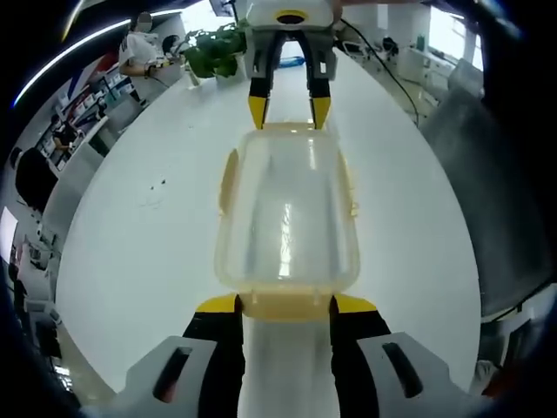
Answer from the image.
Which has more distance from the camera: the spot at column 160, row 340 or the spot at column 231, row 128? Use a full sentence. Of the spot at column 231, row 128 and the spot at column 160, row 340, the camera is farther from the spot at column 231, row 128.
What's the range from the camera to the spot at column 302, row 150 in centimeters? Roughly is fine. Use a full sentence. In camera coordinates, the spot at column 302, row 150 has a depth of 23 centimetres.
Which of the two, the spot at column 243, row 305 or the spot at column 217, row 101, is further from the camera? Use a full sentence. For the spot at column 243, row 305 versus the spot at column 217, row 101, the deeper object is the spot at column 217, row 101.
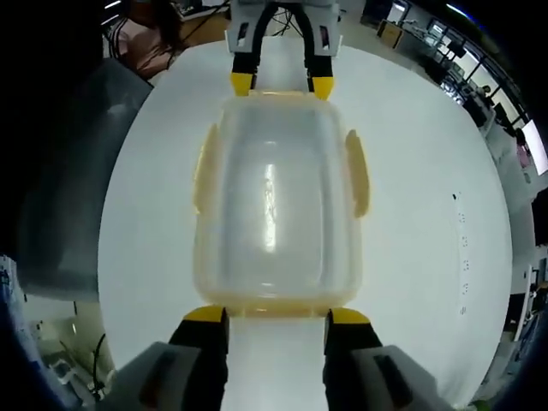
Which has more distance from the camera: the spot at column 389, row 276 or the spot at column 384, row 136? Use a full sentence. Of the spot at column 384, row 136 and the spot at column 389, row 276, the camera is farther from the spot at column 384, row 136.
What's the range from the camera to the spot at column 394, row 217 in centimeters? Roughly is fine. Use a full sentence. In camera coordinates, the spot at column 394, row 217 has a depth of 19 centimetres.
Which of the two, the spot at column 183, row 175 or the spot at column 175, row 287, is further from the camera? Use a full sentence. For the spot at column 183, row 175 versus the spot at column 175, row 287, the deeper object is the spot at column 183, row 175.
